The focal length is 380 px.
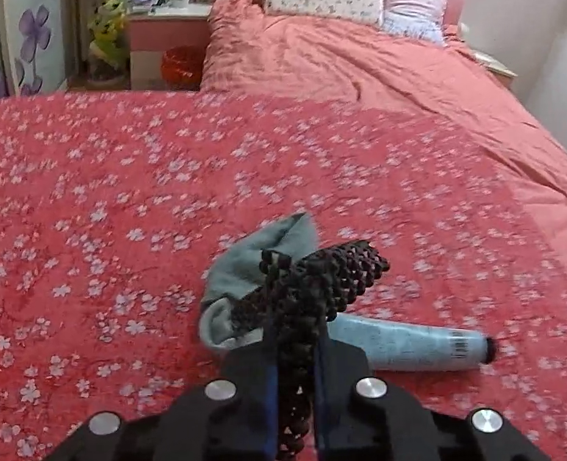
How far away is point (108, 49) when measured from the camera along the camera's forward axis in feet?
5.597

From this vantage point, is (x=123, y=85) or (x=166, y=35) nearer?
(x=166, y=35)

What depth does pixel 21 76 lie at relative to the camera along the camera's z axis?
1.225 metres

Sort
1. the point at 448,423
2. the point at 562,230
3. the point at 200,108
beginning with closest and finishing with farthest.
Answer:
the point at 448,423 < the point at 200,108 < the point at 562,230

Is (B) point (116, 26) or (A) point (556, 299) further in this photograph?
(B) point (116, 26)

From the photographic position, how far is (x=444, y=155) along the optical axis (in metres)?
0.381

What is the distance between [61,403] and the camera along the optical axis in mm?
148

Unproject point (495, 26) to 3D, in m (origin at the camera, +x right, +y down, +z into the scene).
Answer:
(1.484, -1.440, 2.051)

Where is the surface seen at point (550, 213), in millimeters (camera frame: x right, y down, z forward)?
(691, -44, 798)

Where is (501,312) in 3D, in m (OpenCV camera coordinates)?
(0.157, 0.060, 0.235)

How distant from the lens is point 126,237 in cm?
23.1

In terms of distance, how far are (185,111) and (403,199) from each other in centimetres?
22.6

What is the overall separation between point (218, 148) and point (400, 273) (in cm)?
18.2

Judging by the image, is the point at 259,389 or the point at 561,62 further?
the point at 561,62

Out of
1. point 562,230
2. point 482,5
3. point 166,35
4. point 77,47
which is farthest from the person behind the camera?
point 482,5

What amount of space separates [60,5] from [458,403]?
218.3cm

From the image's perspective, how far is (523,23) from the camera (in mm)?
2022

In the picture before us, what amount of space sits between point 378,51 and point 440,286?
149.9 centimetres

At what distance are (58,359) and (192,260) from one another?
10.2 cm

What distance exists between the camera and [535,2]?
1.892 m

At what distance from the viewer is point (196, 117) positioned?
13.73 inches

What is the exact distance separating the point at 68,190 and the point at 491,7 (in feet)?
9.036

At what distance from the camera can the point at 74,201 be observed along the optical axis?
24.4 centimetres
